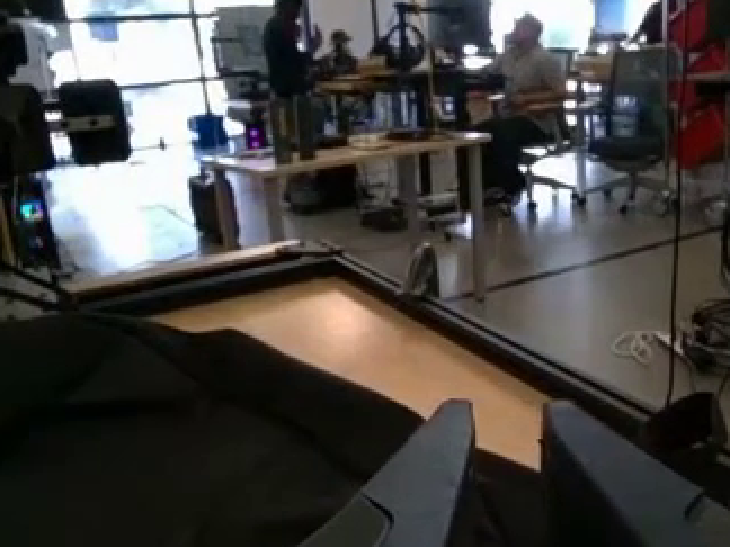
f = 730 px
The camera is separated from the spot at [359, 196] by 5.10 metres.
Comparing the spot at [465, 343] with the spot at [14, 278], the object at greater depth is the spot at [14, 278].
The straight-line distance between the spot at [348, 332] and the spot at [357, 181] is 4.51 metres.
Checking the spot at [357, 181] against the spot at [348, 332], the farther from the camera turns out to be the spot at [357, 181].
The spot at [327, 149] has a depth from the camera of 3.54 metres.
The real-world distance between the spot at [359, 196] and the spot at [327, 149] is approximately 1.57 metres.
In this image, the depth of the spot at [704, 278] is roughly 3.36 metres.
